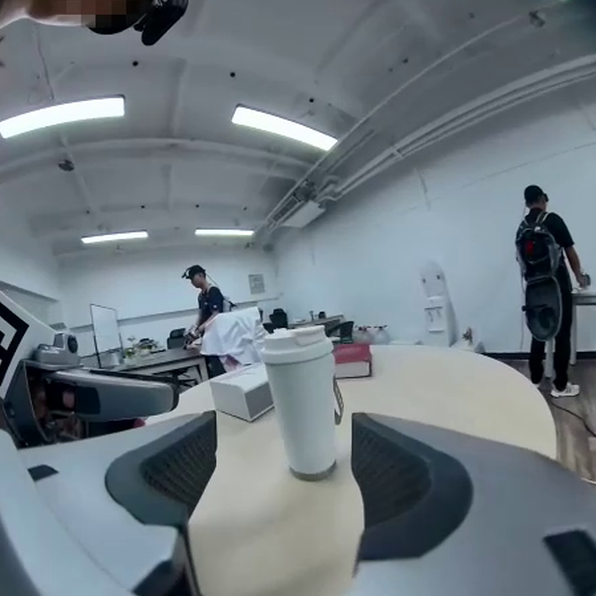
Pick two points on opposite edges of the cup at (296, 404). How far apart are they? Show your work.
Real size: about 7.2 cm
Edges: (275, 407), (335, 400)
Apparent size = sqrt((335 - 275)^2 + (407 - 400)^2) = 60 px
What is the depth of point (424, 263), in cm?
242.0
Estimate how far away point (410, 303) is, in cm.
268.0
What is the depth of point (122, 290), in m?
4.170
